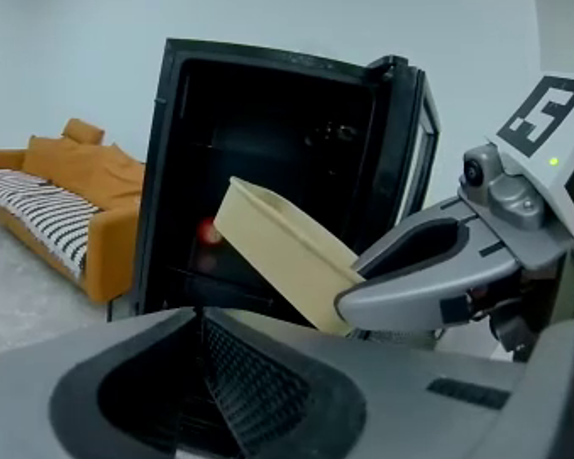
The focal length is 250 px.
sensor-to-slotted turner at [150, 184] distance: no slotted turner in this image
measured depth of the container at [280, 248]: 188 mm
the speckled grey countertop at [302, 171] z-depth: not in the image
